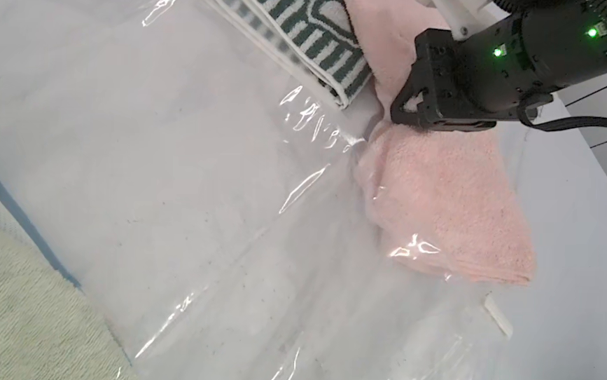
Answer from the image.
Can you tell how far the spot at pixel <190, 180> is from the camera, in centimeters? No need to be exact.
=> 35 cm
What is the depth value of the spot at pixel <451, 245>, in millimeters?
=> 448 mm
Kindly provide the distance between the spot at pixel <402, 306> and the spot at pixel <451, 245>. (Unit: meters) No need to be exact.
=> 0.07 m
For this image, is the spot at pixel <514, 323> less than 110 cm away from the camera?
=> yes
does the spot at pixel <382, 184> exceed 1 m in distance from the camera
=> no
